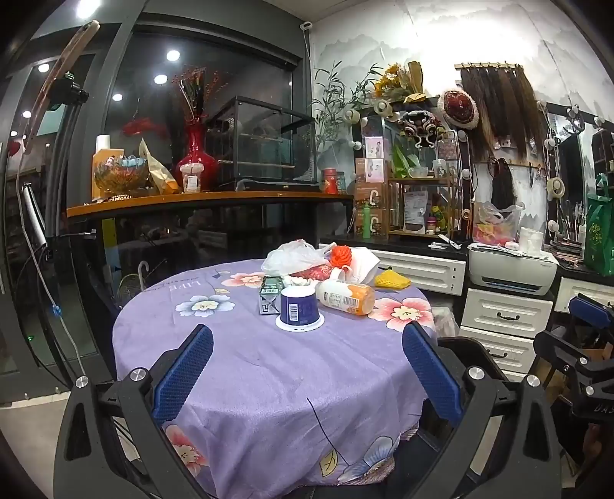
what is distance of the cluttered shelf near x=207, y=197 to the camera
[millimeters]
827 mm.

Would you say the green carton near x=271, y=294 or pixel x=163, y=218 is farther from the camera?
Farther: pixel x=163, y=218

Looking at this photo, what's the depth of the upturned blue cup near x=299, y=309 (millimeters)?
The depth is 402 mm.

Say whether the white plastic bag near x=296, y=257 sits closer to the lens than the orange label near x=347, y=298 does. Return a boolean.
False

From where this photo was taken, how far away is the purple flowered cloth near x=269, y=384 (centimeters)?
That's 26.1 cm.

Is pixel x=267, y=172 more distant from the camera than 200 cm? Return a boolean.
False

